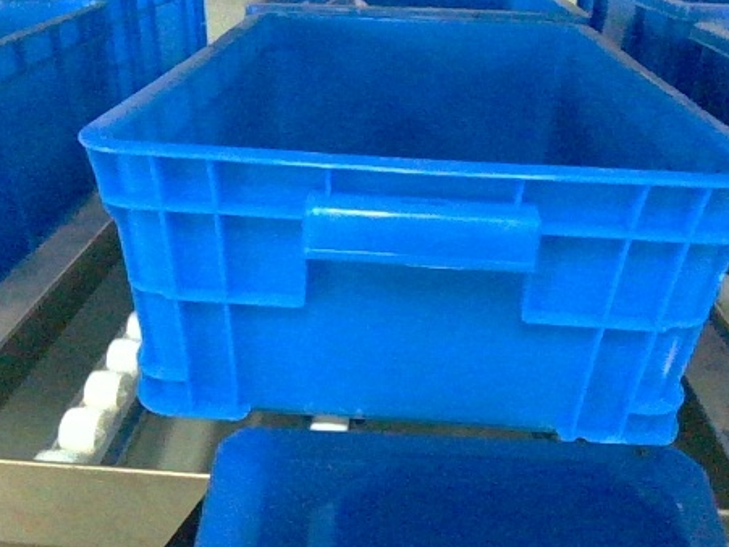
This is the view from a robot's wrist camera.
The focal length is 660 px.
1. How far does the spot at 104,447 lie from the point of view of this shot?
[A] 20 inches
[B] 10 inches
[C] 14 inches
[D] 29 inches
C
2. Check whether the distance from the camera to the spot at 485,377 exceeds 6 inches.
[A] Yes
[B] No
A
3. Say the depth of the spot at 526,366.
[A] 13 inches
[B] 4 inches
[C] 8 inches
A
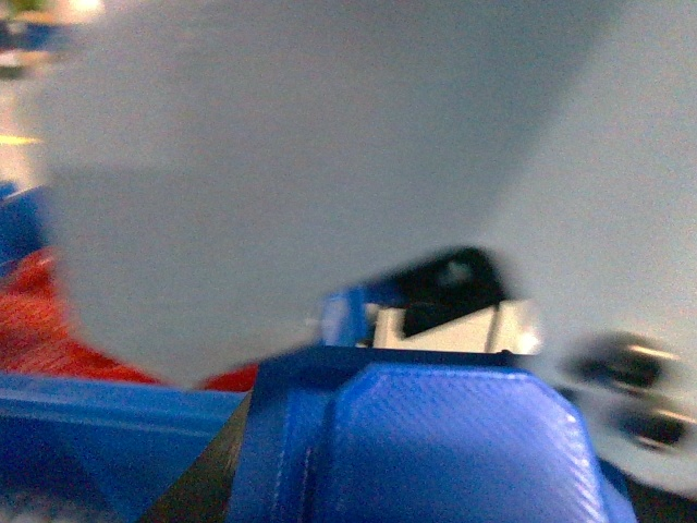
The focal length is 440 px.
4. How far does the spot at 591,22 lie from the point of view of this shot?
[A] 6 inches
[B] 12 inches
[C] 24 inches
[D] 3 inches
D
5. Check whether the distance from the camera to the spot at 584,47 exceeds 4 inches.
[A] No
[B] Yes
A
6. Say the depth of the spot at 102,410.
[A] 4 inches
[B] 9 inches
B
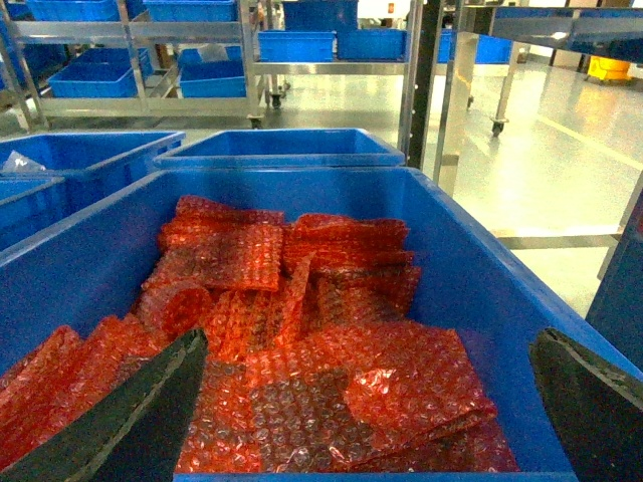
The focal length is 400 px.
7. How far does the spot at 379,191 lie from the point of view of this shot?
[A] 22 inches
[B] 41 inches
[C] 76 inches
A
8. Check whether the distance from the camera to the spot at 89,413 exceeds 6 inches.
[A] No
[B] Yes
A
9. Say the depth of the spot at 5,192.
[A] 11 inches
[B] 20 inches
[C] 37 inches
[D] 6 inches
B
